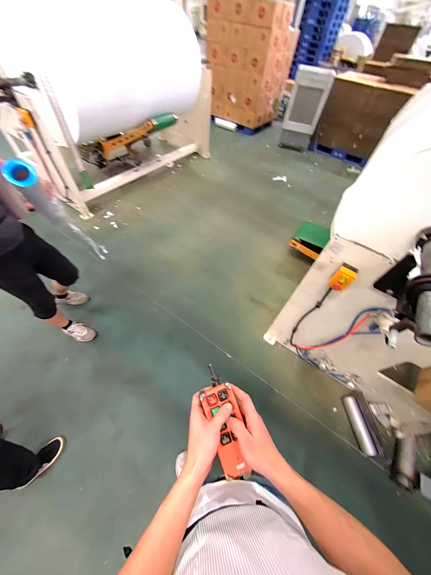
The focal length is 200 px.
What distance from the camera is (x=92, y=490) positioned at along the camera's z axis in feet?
3.620

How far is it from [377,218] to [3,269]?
1968 millimetres

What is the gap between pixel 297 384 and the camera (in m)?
1.598

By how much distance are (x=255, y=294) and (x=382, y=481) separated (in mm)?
1524

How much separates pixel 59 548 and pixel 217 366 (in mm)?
1172

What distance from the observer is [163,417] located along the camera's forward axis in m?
1.322

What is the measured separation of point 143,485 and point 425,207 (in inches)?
78.41

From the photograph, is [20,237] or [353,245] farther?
[20,237]

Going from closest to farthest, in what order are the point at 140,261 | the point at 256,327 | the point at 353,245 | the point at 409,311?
1. the point at 409,311
2. the point at 353,245
3. the point at 256,327
4. the point at 140,261

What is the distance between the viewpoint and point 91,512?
105.7 centimetres

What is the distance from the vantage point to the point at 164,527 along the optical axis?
323 millimetres

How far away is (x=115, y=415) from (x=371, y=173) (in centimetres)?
211.2

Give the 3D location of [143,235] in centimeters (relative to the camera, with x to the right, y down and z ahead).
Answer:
(-84.9, -61.0, 239.7)

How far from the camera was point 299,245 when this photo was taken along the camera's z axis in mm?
2131

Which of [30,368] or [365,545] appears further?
[30,368]

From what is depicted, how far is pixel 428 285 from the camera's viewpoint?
65.2cm

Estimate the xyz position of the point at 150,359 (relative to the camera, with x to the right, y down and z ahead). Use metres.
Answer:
(-0.471, 0.522, 1.473)

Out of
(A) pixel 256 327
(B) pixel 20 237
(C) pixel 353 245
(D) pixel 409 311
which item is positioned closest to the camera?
(D) pixel 409 311

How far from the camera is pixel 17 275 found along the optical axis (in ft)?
3.716

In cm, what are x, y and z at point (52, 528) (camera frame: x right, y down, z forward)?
(-81.6, 120.2, 101.4)

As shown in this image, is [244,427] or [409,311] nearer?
[244,427]

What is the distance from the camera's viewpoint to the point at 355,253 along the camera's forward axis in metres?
0.877

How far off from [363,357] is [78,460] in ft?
5.943
